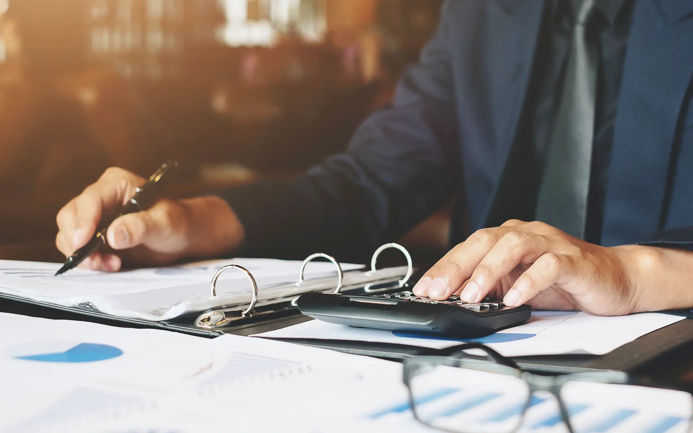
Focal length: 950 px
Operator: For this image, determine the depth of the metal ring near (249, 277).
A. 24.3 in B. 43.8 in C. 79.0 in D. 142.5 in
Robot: A.
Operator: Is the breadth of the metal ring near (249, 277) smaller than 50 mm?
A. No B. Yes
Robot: B.
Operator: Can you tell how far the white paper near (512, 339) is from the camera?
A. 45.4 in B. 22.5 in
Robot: B.
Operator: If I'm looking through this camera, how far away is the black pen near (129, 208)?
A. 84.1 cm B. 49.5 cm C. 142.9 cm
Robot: A.
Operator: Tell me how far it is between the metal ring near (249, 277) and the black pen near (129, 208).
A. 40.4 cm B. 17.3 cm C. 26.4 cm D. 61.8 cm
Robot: C.
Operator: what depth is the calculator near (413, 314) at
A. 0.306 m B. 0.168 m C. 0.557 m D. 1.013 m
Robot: C.
